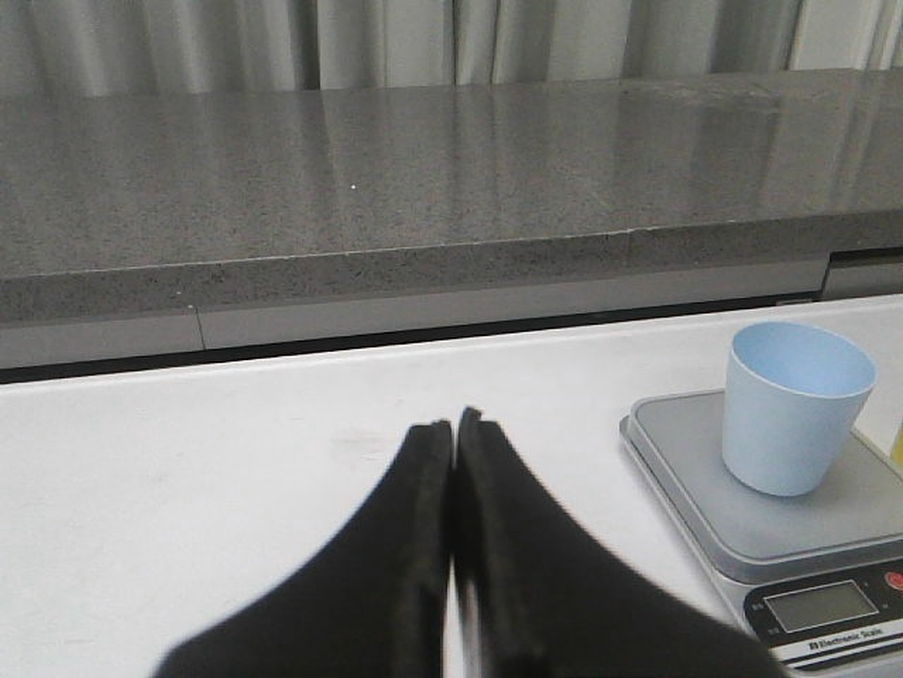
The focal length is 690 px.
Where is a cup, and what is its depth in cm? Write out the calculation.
Position in the image: (797, 424)
Opposite edges: (770, 494), (812, 327)
Size in the image = sqrt((812 - 770)**2 + (494 - 327)**2) = 172 px
Physical size ~ 10.1 cm
Depth = focal length * physical size / size in the image = 690 * 10.1 / 172 = 40.5 cm
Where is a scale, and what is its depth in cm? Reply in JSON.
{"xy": [804, 568], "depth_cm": 37.4}
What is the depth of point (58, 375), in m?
0.59
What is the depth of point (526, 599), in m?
0.07
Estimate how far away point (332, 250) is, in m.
0.57
